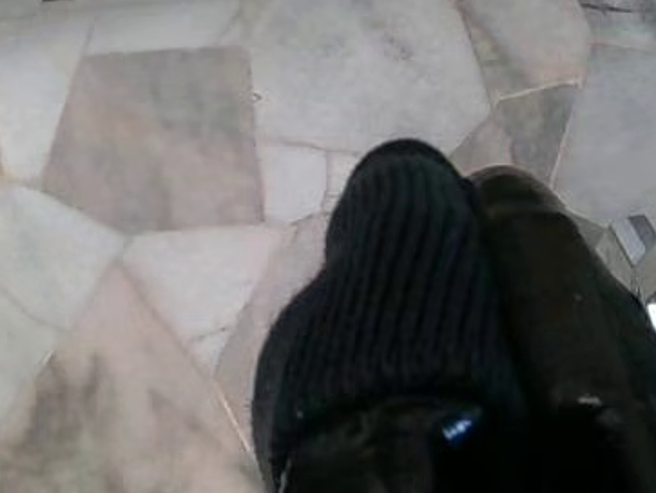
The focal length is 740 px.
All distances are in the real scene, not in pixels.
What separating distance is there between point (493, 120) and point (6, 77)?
0.650m

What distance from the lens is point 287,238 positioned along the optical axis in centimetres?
82.5

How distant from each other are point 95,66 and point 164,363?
425mm

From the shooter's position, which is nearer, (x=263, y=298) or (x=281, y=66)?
(x=263, y=298)

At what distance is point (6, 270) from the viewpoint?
89.0 centimetres

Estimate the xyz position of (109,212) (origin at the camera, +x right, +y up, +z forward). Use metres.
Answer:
(-0.259, 0.040, 0.890)

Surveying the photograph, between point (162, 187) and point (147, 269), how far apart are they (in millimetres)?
103

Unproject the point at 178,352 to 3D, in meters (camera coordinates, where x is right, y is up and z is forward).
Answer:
(-0.160, -0.114, 0.801)

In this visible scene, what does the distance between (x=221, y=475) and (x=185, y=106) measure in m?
0.448

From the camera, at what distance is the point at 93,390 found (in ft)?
2.646

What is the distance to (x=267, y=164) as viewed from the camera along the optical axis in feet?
2.845

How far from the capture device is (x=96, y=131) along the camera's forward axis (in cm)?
94.0

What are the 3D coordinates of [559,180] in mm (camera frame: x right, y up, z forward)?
(246, 70, 781)

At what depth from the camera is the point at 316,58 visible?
2.980ft

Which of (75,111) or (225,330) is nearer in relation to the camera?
(225,330)

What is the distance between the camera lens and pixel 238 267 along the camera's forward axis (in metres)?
0.824

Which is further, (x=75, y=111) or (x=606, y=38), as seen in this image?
(x=75, y=111)

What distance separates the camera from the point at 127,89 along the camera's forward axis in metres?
0.956

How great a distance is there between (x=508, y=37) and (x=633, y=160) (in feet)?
0.690

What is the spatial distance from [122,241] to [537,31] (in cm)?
54.2

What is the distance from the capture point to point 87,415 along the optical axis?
797 millimetres
